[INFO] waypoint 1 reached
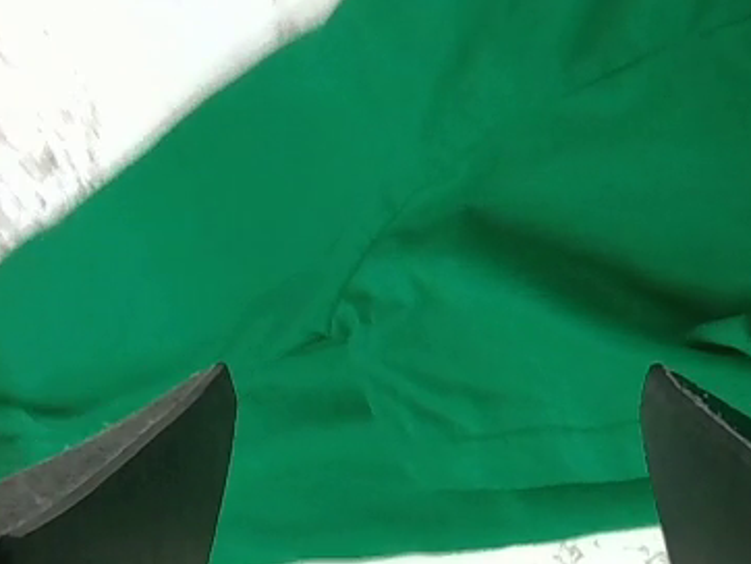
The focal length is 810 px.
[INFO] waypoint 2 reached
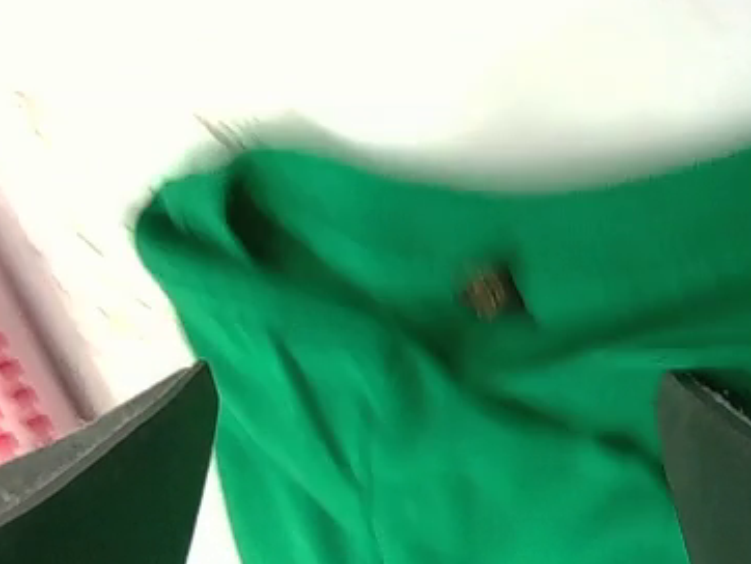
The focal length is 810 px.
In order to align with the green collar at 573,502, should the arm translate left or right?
Right

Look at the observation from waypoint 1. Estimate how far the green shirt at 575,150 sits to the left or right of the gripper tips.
Right: 4.2 centimeters

